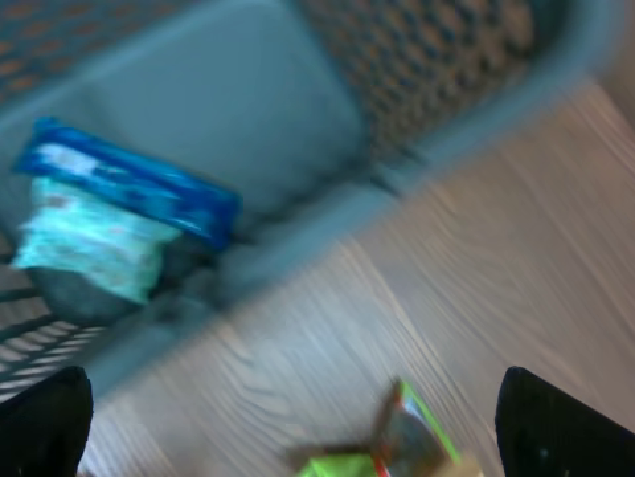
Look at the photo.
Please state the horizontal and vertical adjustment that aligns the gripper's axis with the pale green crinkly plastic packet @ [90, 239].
7.2 in left, 4.0 in down

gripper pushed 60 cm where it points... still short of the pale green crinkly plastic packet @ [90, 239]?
no

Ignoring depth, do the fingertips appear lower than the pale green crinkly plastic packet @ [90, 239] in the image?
yes

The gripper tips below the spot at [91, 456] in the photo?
no

